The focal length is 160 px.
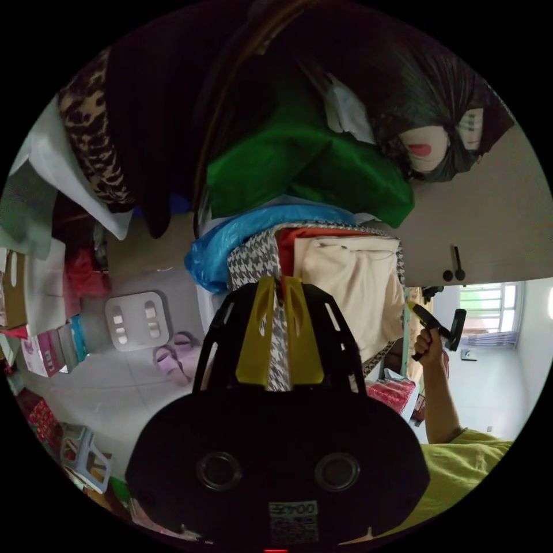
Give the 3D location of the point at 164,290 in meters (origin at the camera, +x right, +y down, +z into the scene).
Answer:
(-0.733, 0.051, 0.880)

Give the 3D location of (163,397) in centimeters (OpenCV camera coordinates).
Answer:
(-80.9, 80.2, 78.1)

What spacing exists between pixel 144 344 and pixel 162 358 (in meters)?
0.150

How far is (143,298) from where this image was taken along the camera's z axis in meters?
0.801

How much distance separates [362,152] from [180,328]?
120.2 cm

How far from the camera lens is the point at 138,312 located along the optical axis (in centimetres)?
78.2

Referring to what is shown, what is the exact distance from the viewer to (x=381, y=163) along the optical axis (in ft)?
0.793

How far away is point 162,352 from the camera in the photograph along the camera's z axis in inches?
33.30

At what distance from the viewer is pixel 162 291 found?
2.866ft

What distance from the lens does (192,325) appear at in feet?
3.198

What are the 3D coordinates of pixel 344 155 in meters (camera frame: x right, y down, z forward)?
(0.103, -0.204, 0.202)

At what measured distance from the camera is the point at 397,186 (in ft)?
0.988

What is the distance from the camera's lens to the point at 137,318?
77.8 centimetres

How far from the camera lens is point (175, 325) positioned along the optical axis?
36.09 inches

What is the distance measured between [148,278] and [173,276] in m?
0.168
